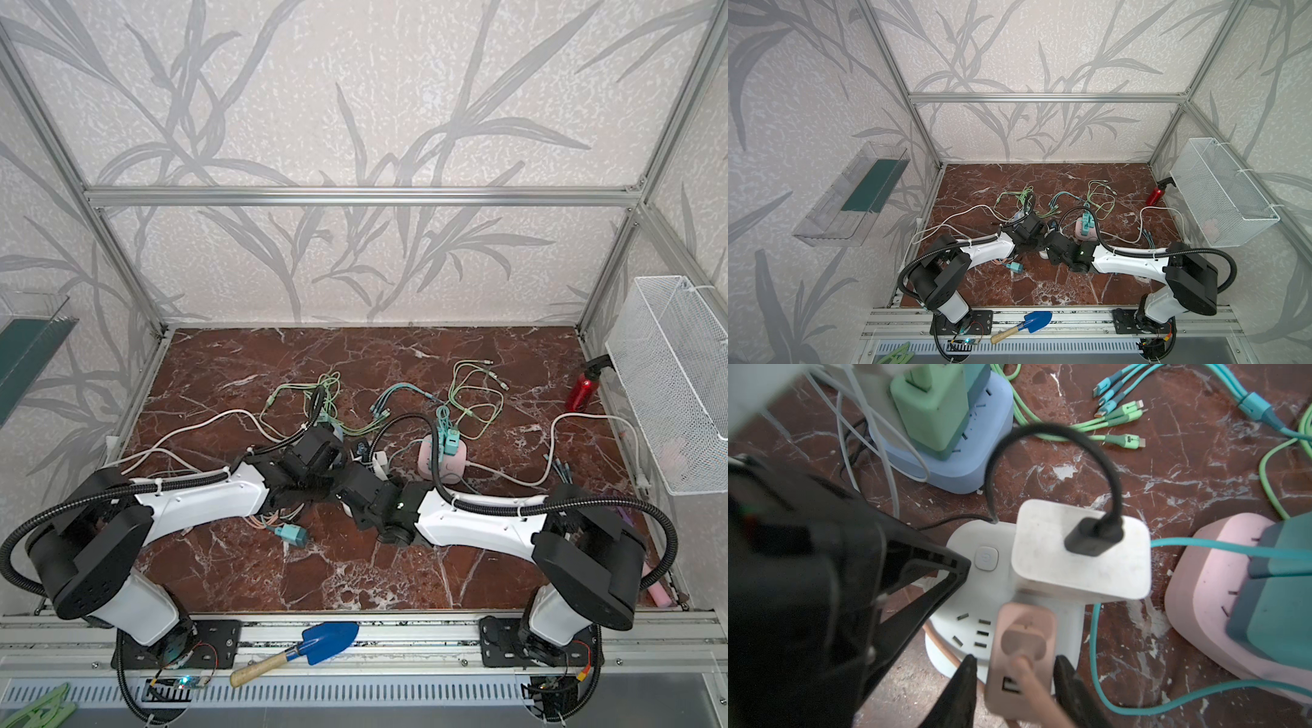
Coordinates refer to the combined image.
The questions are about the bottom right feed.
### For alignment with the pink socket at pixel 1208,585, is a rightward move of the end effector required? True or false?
true

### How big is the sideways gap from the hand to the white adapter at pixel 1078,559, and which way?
2.4 cm right

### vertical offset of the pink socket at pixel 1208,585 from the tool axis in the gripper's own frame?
0.4 cm up

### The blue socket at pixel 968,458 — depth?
15.3 cm

